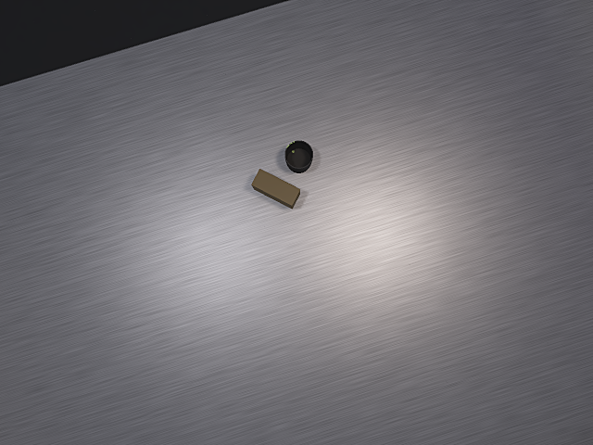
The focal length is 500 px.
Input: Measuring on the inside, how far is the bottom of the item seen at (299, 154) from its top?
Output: 4 centimeters.
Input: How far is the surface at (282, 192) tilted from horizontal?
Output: 0 degrees.
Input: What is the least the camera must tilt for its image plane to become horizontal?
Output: 4 degrees.
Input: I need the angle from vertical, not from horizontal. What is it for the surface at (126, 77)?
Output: 90 degrees.
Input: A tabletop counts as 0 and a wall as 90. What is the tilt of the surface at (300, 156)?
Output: 0 degrees.
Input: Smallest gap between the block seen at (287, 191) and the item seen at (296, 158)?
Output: 2 centimeters.
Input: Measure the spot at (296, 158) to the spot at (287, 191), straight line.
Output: 7 centimeters.
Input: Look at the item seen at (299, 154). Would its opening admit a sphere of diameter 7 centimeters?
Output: No.
